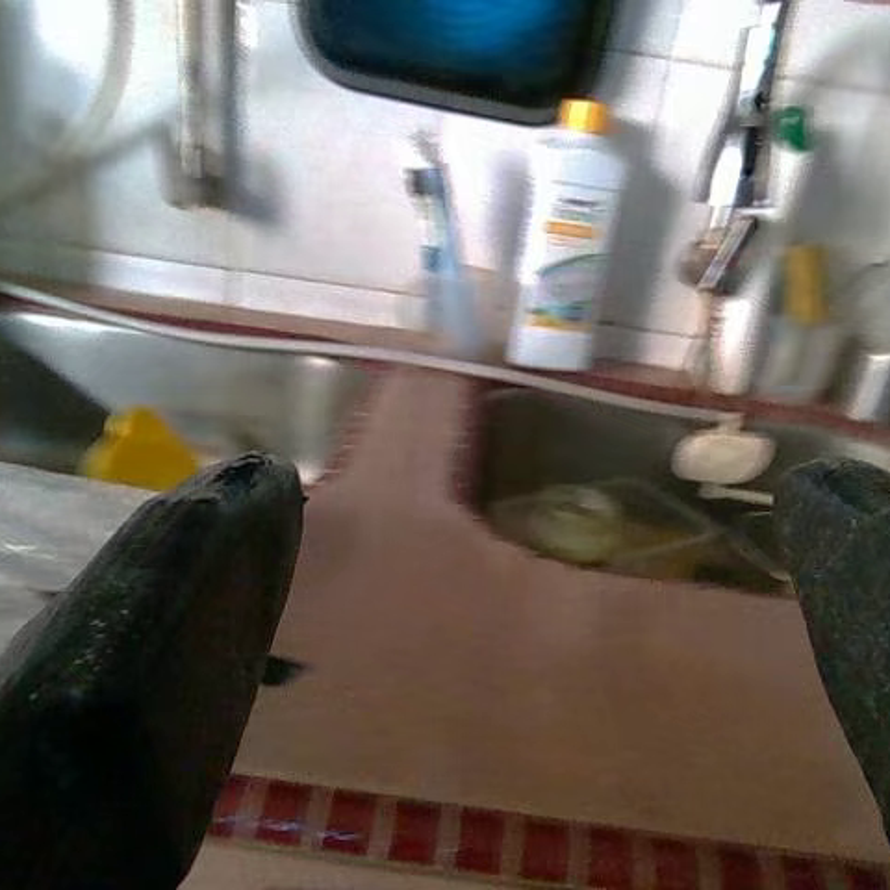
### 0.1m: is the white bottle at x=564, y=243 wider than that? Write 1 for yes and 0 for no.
0

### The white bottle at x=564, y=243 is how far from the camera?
24.4in

